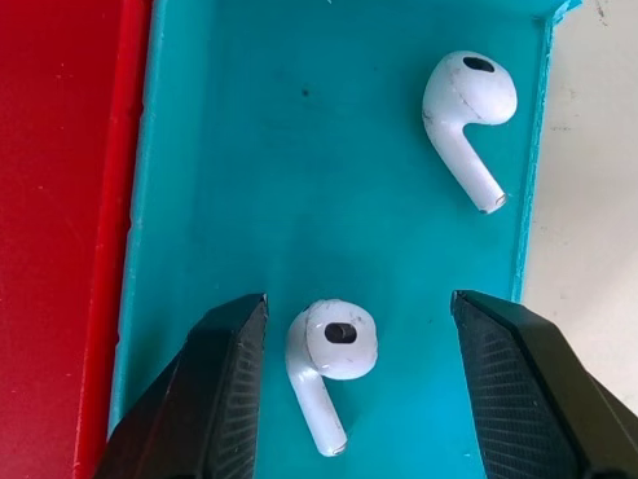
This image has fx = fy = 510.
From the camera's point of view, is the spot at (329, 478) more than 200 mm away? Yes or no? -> No
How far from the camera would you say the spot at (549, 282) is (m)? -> Approximately 0.136 m
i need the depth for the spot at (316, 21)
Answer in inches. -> Approximately 5.1 in
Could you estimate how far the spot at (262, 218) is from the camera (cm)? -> Approximately 12.4 cm
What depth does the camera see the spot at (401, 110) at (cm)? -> Approximately 13.0 cm
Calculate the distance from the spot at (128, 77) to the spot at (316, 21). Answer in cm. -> Approximately 6.0 cm
